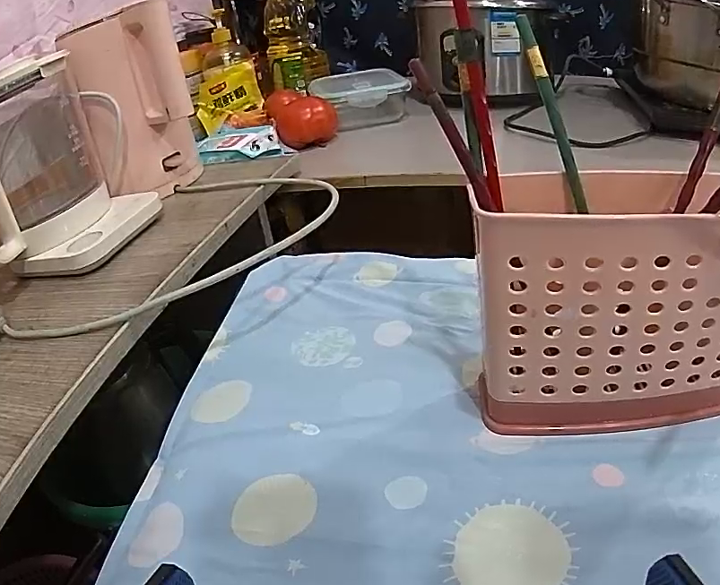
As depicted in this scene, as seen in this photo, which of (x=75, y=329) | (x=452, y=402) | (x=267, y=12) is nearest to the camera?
(x=452, y=402)

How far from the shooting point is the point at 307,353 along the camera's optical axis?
1.410 feet

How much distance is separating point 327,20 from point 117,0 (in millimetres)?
483

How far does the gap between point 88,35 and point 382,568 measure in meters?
0.611

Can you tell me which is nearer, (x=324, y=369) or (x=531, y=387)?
(x=531, y=387)

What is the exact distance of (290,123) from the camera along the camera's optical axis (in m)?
0.779

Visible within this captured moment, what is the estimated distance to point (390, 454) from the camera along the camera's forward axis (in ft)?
1.070

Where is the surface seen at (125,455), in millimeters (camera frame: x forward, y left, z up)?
(565, 270, -172)

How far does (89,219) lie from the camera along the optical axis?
0.533 metres

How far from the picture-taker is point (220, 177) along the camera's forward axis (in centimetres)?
66.1

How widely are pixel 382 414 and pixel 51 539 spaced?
0.489 meters

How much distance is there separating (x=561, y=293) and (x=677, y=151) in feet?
1.794

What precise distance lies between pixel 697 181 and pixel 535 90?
0.661m

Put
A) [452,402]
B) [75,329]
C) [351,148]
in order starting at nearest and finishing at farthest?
[452,402] < [75,329] < [351,148]

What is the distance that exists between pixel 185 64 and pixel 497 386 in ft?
2.543

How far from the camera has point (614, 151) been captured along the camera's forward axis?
661 mm

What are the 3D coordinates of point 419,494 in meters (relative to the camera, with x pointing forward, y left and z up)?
(0.295, -0.033, -0.114)

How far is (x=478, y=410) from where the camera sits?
1.128ft

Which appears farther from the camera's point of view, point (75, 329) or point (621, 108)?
point (621, 108)

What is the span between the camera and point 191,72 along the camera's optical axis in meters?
0.845

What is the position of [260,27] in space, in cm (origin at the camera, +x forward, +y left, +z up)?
(118.2, 24.1, 63.1)

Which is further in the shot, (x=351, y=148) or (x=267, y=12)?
(x=267, y=12)

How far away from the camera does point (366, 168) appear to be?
2.238ft
